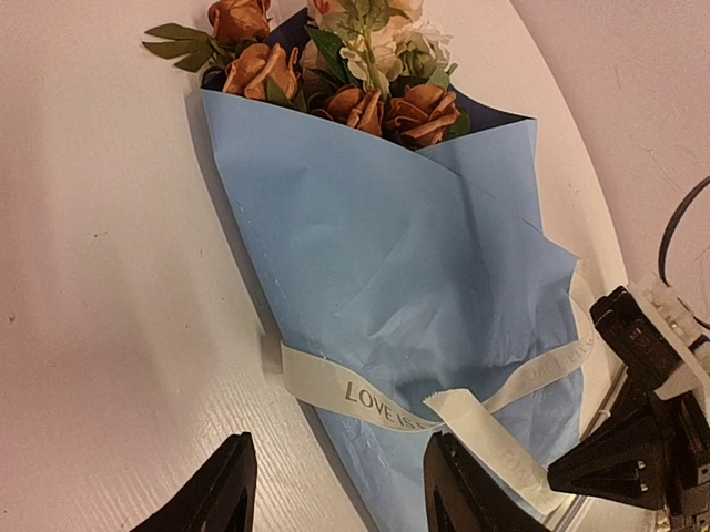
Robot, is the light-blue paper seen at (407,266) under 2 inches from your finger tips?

no

